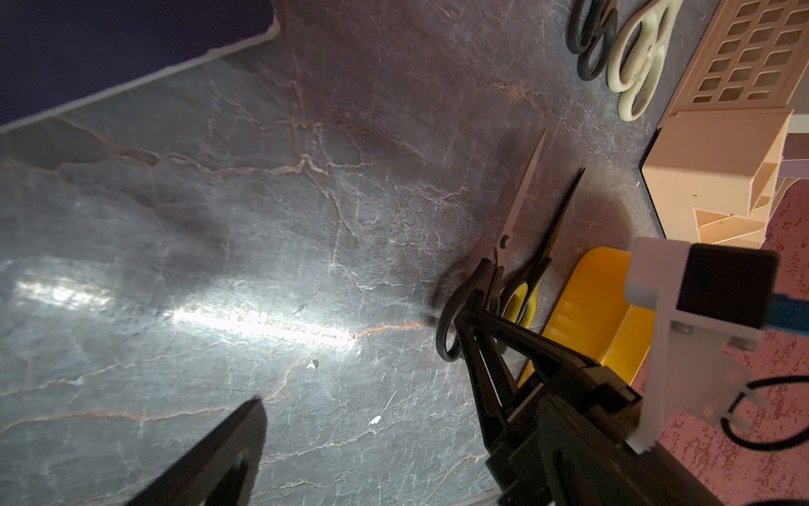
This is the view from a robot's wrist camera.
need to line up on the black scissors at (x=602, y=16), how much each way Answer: 0.154 m right, 0.140 m up
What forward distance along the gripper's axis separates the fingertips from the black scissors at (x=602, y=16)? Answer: ~0.206 m
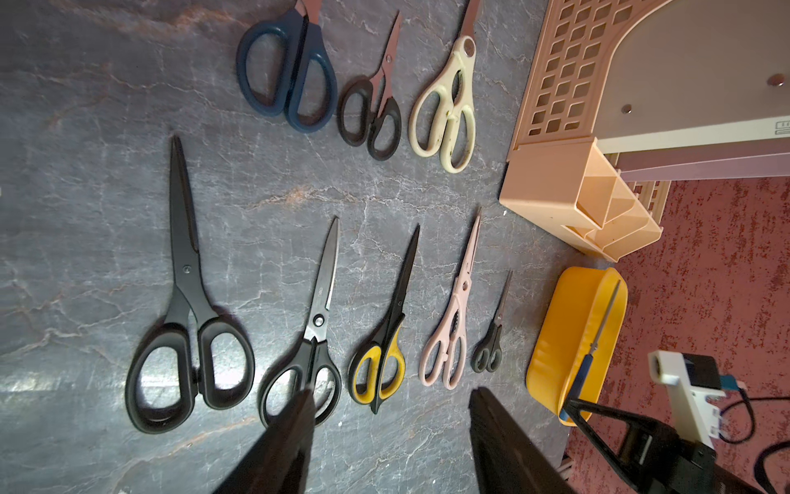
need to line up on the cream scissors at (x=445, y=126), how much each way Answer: 0.053 m right, 0.063 m up
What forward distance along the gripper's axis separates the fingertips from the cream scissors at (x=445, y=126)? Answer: ~0.228 m
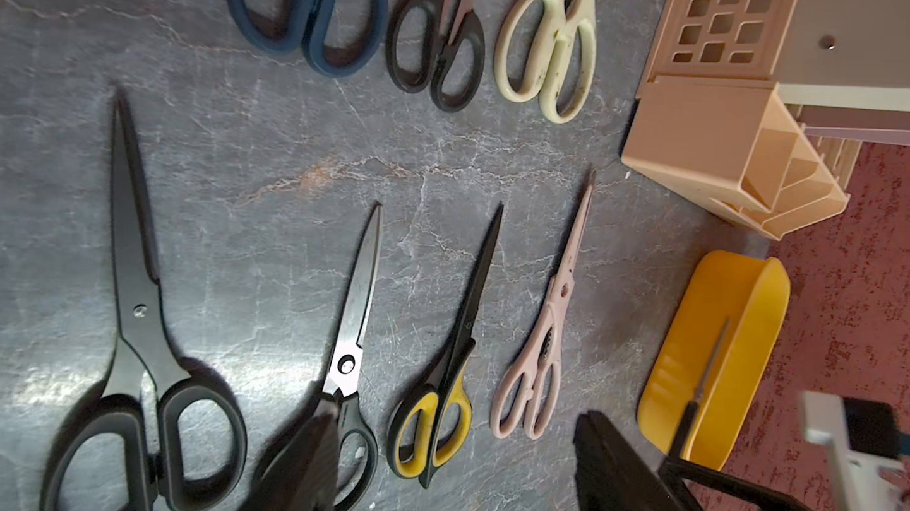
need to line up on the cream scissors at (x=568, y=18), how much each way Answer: 0.071 m right, 0.059 m up
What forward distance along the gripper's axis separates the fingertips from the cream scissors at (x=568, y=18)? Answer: ~0.224 m
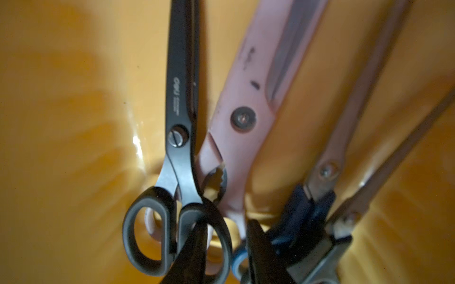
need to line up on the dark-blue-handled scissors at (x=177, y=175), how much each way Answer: 0.025 m left, 0.036 m up
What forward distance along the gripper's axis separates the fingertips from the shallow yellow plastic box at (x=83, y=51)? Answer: ~0.011 m
